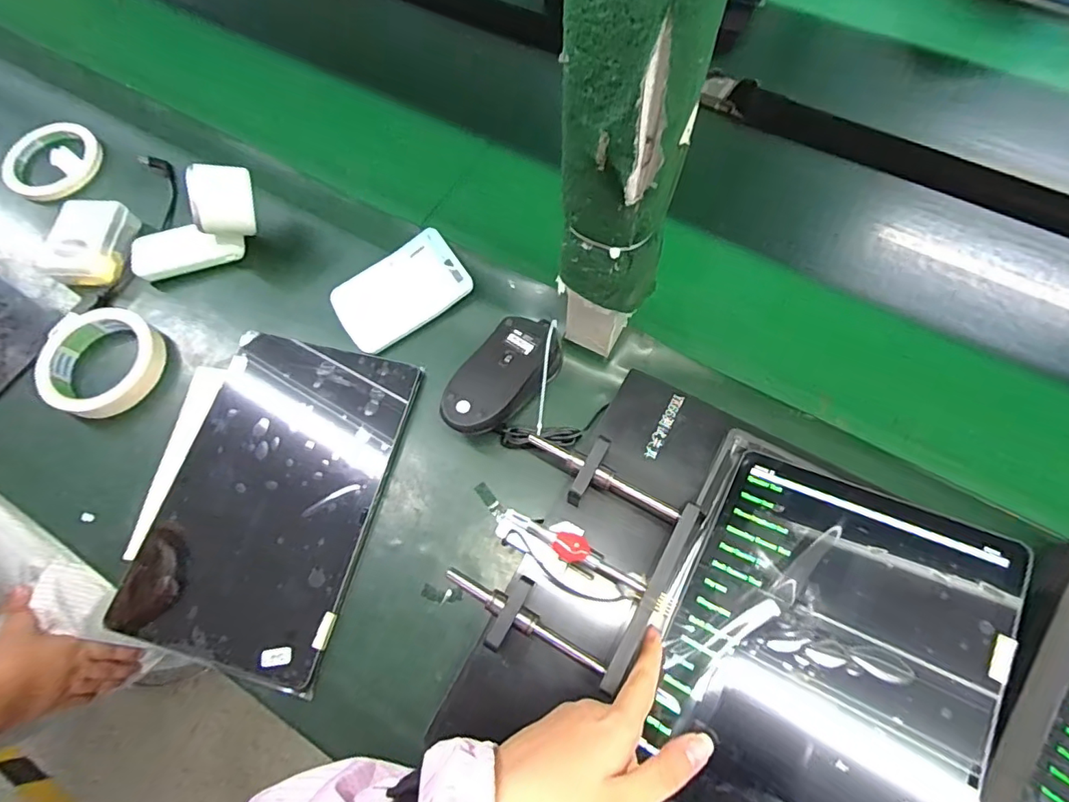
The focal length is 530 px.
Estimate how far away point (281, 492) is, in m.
0.413
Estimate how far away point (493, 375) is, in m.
0.409
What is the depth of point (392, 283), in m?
0.470
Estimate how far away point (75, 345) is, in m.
0.454
